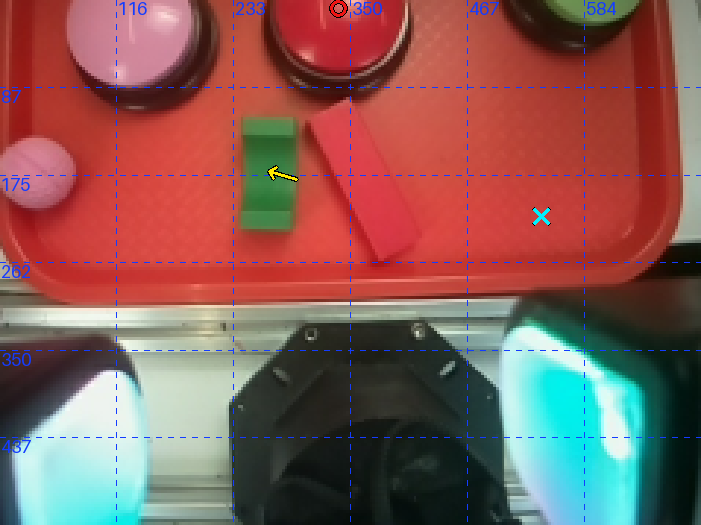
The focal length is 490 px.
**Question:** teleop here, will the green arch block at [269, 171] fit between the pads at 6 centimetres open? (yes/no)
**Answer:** Yes

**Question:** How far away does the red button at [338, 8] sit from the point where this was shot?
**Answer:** About 25.4 centimetres

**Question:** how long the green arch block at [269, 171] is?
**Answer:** About 6.0 centimetres

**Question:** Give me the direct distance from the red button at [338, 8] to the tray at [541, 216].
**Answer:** About 17.1 centimetres

